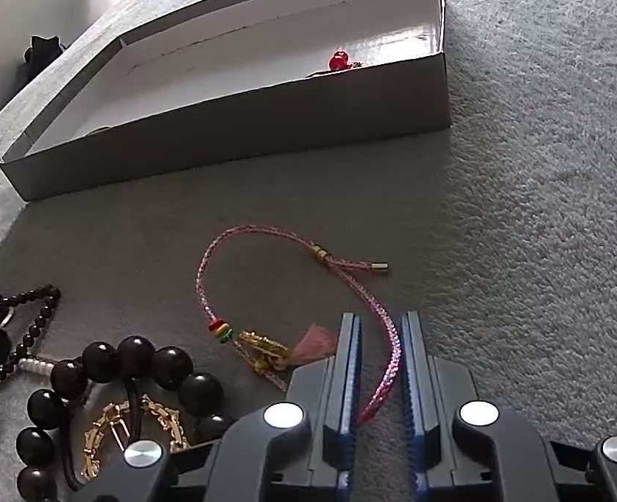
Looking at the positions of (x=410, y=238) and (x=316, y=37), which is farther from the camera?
(x=316, y=37)

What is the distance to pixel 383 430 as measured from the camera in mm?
112

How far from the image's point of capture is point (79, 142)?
0.729ft

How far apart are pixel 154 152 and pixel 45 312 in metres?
0.097

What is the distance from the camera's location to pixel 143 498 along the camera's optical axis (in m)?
0.060

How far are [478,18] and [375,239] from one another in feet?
0.571

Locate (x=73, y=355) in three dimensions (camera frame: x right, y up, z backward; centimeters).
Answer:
(-10.0, -4.5, -17.0)

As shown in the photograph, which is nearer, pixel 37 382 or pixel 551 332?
pixel 551 332

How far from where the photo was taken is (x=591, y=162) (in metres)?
0.138

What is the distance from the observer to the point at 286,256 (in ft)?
0.539

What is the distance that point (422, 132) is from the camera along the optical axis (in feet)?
0.596

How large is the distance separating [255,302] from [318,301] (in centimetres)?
2.3

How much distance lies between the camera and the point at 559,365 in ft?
0.337

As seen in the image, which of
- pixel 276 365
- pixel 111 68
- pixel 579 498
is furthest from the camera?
pixel 111 68

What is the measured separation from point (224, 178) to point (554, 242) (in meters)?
0.147

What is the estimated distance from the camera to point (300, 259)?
0.530ft

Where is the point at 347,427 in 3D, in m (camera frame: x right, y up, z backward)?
(0.007, -0.033, -0.080)

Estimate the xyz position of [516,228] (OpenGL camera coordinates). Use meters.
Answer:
(0.066, 0.007, -0.135)

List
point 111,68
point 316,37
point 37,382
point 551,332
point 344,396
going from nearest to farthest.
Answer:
point 344,396
point 551,332
point 37,382
point 316,37
point 111,68

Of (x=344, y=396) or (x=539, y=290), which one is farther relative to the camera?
(x=539, y=290)

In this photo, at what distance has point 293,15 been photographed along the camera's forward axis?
1.075 feet

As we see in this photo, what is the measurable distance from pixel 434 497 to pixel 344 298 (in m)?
0.084

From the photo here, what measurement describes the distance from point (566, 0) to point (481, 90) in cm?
11.4
